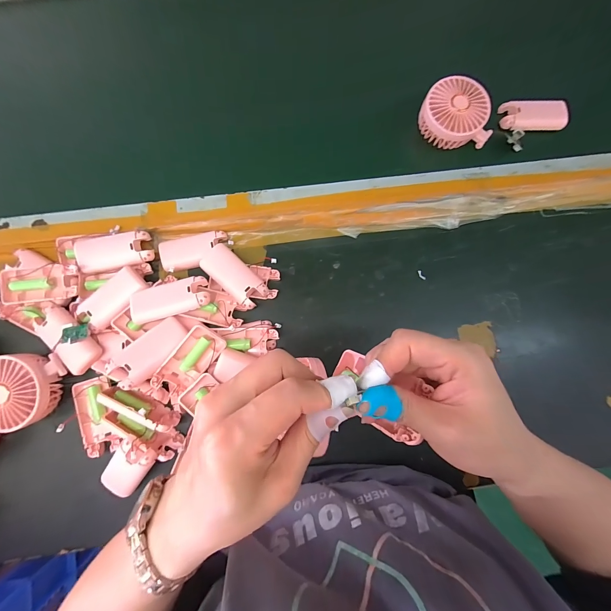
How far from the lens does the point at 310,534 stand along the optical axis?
0.862 feet

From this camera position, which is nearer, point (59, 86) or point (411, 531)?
point (411, 531)

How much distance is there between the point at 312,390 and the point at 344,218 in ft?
1.029

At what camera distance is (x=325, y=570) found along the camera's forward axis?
0.235 m

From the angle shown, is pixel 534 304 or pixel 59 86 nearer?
pixel 534 304

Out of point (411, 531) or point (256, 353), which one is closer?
point (411, 531)

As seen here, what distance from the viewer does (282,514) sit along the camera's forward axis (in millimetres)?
291

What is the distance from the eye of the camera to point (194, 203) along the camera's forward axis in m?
0.393

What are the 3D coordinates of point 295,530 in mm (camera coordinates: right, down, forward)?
(-10, 217, 271)

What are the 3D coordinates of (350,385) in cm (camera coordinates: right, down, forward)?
(2.6, 4.6, 16.2)

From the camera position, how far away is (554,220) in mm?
438

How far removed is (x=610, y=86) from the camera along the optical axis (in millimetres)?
502

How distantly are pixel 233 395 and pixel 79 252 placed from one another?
1.172 feet

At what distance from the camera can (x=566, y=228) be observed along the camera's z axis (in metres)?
0.436

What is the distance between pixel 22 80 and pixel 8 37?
7.0cm

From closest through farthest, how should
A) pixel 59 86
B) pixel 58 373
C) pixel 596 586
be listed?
pixel 596 586 → pixel 58 373 → pixel 59 86

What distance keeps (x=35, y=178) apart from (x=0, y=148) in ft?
0.252

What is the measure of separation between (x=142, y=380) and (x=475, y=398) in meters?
0.340

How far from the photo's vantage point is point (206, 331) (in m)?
0.338

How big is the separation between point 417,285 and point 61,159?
2.964 ft

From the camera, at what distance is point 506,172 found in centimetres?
40.9

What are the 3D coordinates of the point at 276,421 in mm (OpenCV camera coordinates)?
(-14, 57, 137)

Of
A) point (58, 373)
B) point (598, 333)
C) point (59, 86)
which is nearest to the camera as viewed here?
point (58, 373)
